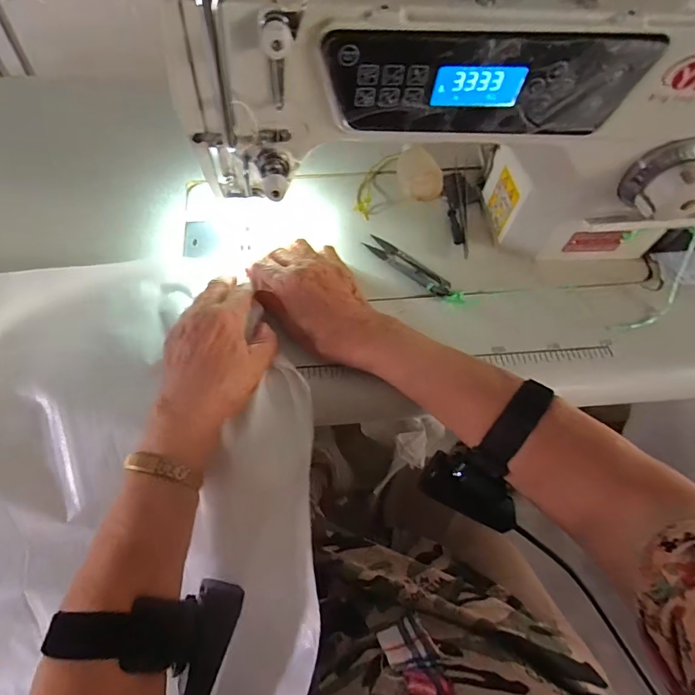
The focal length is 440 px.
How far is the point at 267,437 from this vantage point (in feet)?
1.134

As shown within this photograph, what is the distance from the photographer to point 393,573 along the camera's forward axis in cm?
46.5

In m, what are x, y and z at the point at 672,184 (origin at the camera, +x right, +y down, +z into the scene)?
(0.238, -0.121, 0.347)

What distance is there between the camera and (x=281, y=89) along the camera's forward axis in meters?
0.281

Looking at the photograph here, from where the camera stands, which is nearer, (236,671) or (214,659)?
(214,659)

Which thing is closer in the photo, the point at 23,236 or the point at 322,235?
the point at 322,235

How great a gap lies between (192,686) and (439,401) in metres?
0.248

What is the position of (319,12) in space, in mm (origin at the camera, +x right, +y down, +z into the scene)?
(-17, -191, 250)

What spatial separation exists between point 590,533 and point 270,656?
0.264 meters

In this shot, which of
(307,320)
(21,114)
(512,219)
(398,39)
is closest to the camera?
(398,39)

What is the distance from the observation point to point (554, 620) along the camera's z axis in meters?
0.448

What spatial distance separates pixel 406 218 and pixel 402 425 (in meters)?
0.253

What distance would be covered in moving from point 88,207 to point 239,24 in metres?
0.812

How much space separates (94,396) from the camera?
33.9cm

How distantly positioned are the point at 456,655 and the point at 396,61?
1.439 feet

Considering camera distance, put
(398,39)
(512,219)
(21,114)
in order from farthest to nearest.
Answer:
(21,114) → (512,219) → (398,39)

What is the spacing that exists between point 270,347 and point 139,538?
0.167 m

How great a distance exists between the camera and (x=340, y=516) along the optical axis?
92.1 centimetres

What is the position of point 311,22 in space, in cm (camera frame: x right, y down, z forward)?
(-2.2, -18.7, 25.2)

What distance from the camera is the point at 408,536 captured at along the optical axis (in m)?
0.548

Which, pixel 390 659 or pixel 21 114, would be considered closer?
pixel 390 659

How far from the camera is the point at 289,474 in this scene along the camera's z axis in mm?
356

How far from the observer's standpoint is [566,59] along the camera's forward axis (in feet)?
0.928
